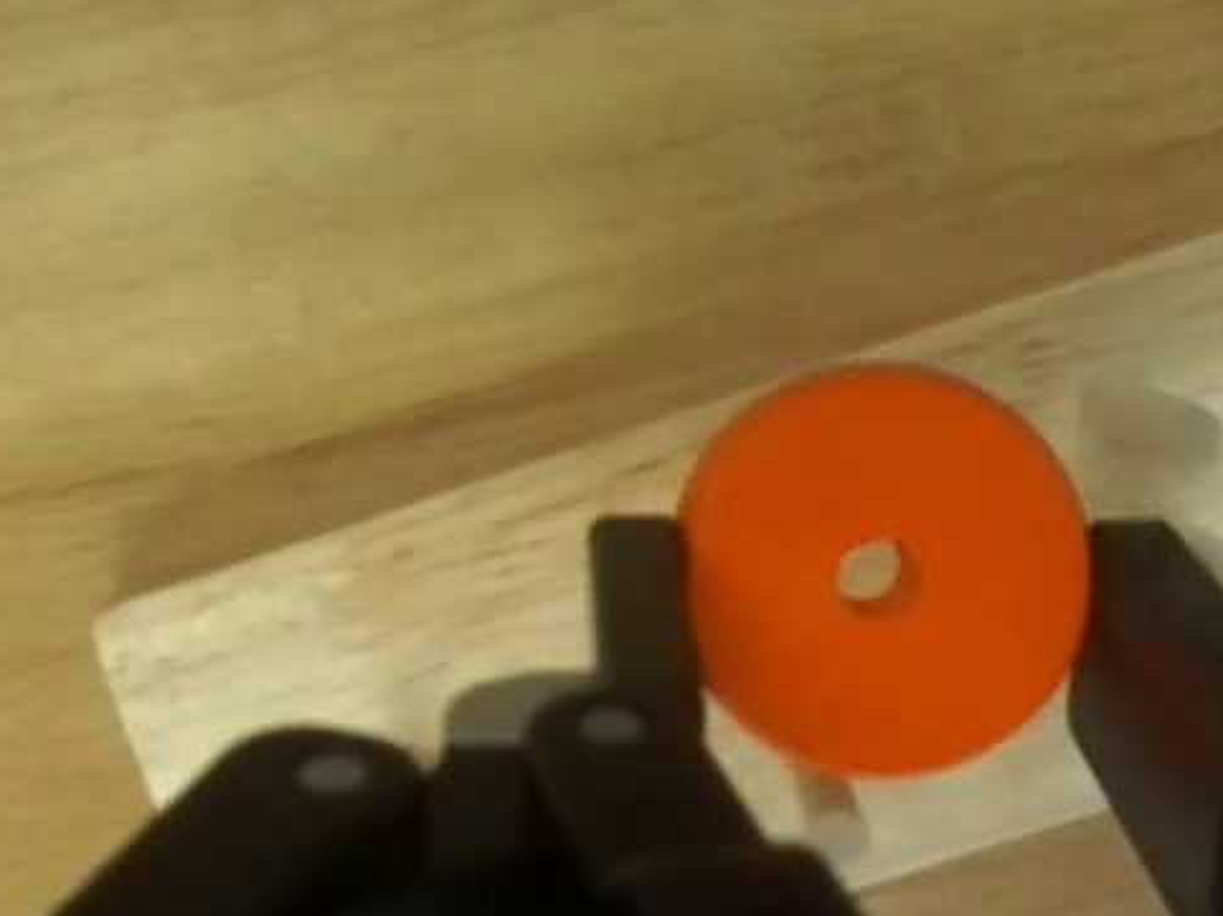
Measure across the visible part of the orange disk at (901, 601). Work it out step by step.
True size ≈ 3.6 cm
Edge pixels: (757, 399), (1003, 744)
Apparent size = √((1003 − 757)² + (744 − 399)²) = 424 px
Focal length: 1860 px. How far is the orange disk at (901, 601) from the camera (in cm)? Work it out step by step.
Depth = focal length × true size / apparent size = 1860 × 3.6 / 424 = 15.8 cm
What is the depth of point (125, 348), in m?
0.203
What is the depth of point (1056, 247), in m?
0.199
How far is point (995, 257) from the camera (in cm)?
19.9
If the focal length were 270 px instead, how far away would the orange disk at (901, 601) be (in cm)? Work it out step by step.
Depth = focal length × true size / apparent size = 270 × 3.6 / 424 = 2.3 cm
